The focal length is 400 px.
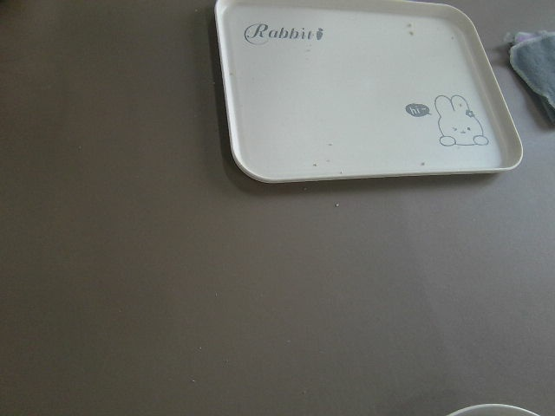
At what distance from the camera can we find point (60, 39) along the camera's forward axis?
363mm

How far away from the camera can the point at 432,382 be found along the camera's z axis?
32.2 centimetres

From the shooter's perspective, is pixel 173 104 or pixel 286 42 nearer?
pixel 173 104

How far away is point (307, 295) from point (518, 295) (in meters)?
0.201

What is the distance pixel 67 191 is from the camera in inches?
12.40

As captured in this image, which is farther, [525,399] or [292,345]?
[525,399]

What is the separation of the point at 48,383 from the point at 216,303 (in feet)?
0.397

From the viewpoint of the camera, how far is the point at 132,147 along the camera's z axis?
13.37 inches

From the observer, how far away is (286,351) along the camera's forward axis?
0.307 meters

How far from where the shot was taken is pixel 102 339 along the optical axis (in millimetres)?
283

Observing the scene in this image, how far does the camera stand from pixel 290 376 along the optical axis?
300mm

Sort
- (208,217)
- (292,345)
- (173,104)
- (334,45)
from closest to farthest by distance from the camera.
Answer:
1. (292,345)
2. (208,217)
3. (173,104)
4. (334,45)

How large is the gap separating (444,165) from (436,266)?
106 mm

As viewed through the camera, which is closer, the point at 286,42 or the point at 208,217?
the point at 208,217

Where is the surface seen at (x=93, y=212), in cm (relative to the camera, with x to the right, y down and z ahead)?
(-14.3, 0.2, 31.3)

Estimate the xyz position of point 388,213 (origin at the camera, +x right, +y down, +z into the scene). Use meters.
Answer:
(0.102, 0.003, 0.371)

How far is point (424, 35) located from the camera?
466mm

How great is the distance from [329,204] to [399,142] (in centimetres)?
10.6

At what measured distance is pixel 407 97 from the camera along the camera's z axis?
42.6 centimetres

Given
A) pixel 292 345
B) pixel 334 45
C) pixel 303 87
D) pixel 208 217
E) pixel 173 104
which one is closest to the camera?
pixel 292 345

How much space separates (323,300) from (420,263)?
0.098 meters

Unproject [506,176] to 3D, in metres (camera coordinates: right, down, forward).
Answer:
(0.237, -0.035, 0.418)

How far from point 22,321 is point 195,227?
0.445 ft
